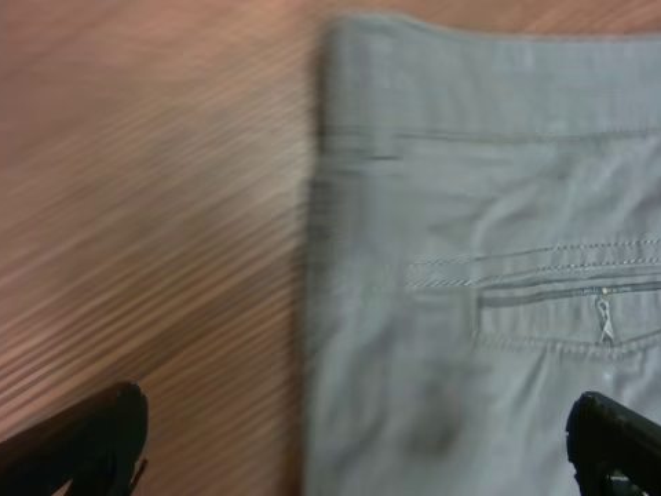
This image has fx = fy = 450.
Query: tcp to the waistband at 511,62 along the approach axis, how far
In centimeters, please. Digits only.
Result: 13.3
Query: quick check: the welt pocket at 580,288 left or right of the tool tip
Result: right
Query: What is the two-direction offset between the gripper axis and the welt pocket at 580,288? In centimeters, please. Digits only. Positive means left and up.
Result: [-9.4, -2.6]
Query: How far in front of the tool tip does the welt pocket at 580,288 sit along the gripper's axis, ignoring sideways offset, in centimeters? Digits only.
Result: 9.2
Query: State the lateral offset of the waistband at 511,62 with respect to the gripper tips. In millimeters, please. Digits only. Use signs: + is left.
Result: -64
